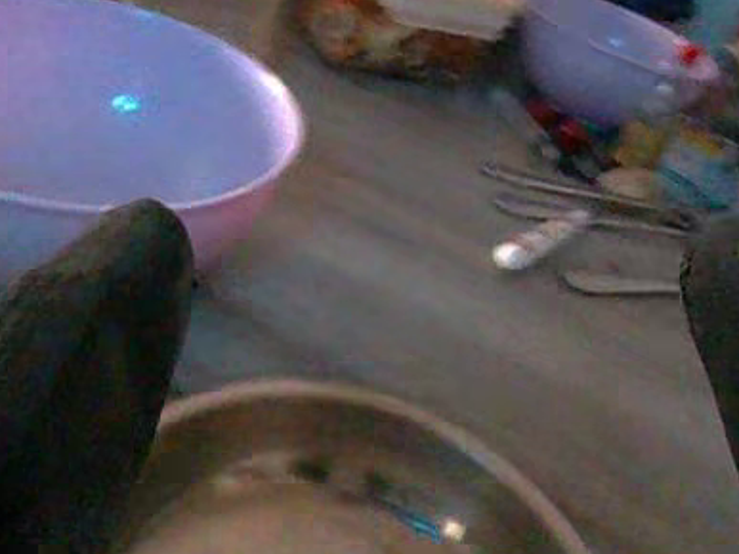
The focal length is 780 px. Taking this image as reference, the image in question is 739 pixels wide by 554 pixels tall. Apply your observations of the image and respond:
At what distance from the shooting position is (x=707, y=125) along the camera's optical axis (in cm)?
59.1

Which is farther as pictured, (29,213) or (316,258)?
(316,258)

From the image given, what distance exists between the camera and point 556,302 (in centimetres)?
35.2

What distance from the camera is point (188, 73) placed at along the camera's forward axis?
0.311 meters

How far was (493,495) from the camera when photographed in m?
0.229

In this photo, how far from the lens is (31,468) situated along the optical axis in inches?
2.48

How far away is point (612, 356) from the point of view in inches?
13.02

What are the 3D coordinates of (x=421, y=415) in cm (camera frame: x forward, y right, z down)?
(23.6, 1.5, 4.1)

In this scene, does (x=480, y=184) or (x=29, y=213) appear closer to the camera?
(x=29, y=213)

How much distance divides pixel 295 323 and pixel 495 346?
82mm

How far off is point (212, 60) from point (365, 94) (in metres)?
0.172

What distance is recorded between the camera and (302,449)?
0.227 metres

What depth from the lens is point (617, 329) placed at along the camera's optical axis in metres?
0.347

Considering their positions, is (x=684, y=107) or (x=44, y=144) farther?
(x=684, y=107)

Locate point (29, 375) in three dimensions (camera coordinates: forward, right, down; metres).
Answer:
(0.064, -0.028, 0.008)

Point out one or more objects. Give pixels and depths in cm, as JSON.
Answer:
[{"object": "shallow metal bowl", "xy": [337, 553], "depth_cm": 21.1}]

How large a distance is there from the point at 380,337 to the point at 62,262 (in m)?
0.225
